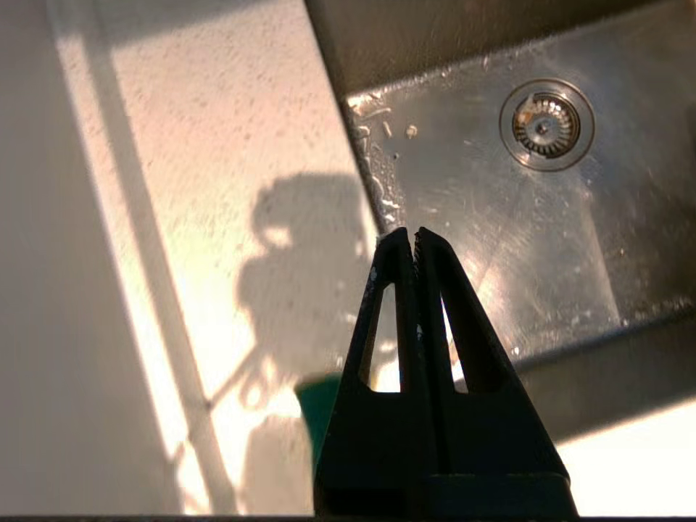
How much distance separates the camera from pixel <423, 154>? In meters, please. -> 0.592 meters
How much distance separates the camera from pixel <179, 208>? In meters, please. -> 0.373 meters
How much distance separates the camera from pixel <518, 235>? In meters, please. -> 0.572 meters
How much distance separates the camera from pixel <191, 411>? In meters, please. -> 0.324 meters
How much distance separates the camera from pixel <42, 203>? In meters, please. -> 0.273 meters
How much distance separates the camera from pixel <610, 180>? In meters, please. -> 0.571 meters
